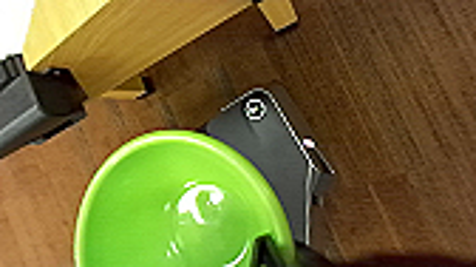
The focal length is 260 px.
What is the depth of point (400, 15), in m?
0.79
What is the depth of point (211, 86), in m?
1.07
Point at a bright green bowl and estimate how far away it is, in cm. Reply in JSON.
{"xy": [179, 205], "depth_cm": 18.1}
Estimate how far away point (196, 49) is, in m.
1.08
